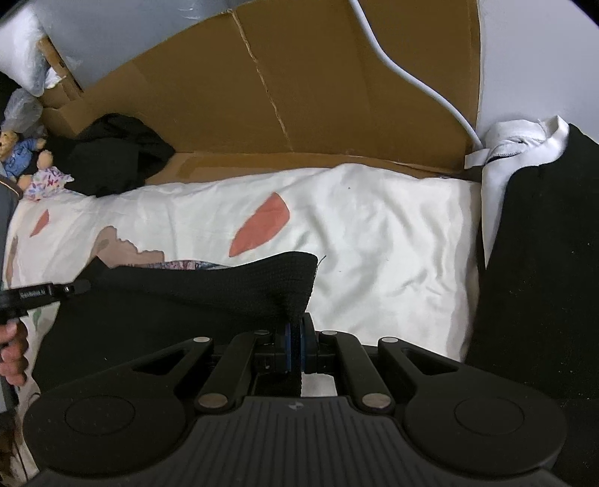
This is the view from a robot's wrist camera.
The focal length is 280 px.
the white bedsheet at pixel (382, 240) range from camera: 229mm
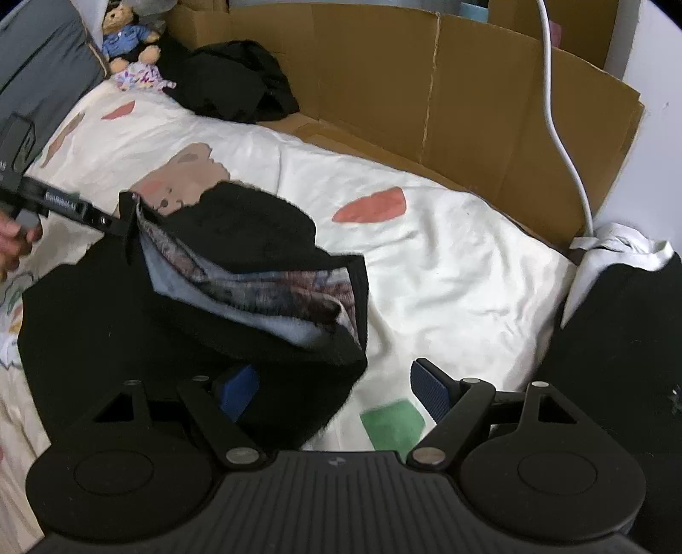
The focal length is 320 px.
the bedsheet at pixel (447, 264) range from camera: 268mm
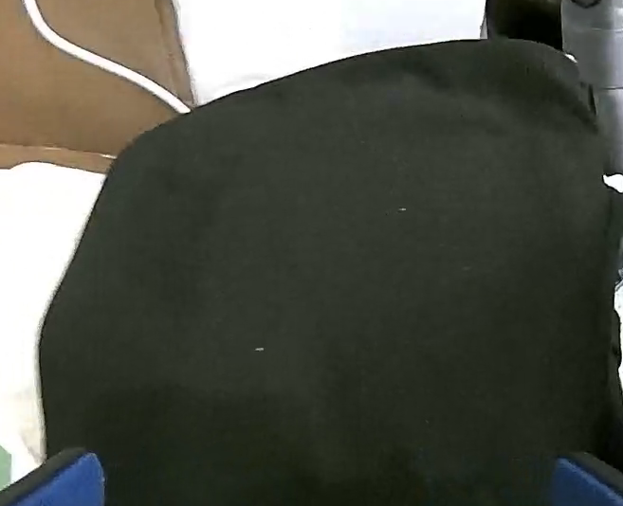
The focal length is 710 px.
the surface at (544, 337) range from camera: 316mm
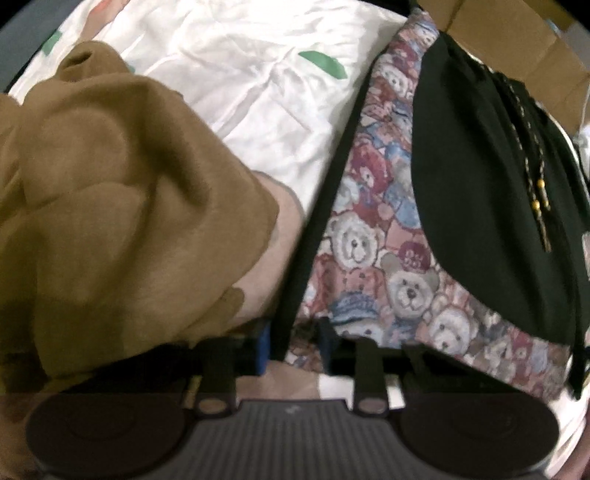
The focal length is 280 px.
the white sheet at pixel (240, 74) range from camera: 187mm
